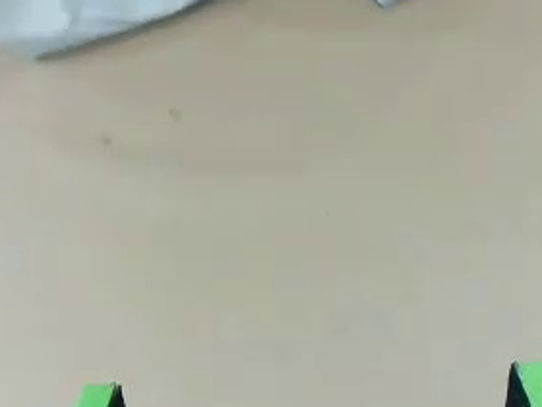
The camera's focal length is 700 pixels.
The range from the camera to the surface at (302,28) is 507 millimeters.
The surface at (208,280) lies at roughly 475 millimeters from the camera.
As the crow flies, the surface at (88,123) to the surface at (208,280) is 160 millimeters.
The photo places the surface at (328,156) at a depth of 478 millimeters.
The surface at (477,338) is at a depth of 425 millimeters.
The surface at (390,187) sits 463 millimeters from the camera.
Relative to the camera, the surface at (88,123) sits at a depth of 528 millimeters.
